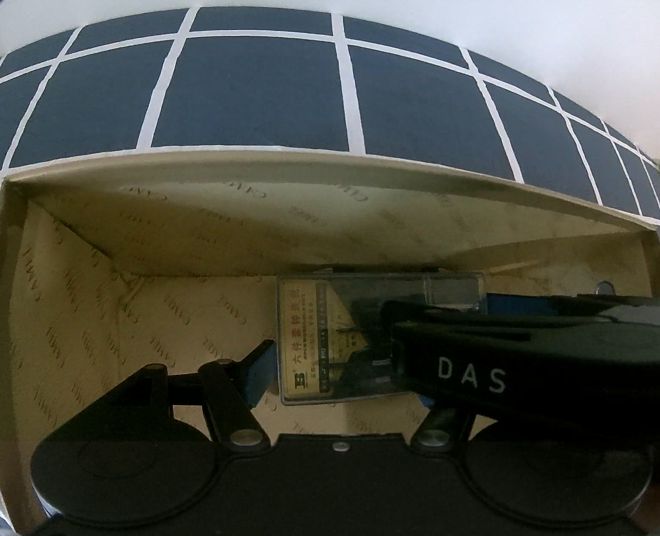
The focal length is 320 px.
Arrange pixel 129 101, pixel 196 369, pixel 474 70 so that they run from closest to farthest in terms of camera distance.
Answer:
pixel 196 369
pixel 129 101
pixel 474 70

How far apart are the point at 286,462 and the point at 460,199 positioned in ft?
0.307

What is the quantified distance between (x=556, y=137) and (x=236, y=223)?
0.378 metres

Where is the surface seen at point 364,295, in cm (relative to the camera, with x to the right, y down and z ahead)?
(1.9, 1.5, 17.1)

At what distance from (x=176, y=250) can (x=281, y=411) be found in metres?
0.098

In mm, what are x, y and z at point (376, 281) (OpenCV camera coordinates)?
(26, 7, 172)

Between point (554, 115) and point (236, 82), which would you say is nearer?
point (236, 82)

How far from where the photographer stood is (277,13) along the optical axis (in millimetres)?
248

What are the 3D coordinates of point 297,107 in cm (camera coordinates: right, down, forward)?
(-2.5, -12.1, 21.7)

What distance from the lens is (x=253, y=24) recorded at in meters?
0.237

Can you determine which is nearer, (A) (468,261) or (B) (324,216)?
(B) (324,216)

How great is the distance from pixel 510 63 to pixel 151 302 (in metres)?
0.464

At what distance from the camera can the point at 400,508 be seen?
0.041 meters

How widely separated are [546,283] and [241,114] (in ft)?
0.893

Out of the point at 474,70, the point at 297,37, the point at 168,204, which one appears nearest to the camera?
the point at 168,204

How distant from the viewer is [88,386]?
0.359ft

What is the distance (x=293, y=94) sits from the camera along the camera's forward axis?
220 mm

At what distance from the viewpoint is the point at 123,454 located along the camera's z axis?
4.7 centimetres

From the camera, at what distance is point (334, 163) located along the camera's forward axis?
0.079 meters

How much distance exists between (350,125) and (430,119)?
0.248 feet

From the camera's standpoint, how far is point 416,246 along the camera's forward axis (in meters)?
0.146

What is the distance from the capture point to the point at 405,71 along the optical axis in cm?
25.4

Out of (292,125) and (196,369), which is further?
(292,125)
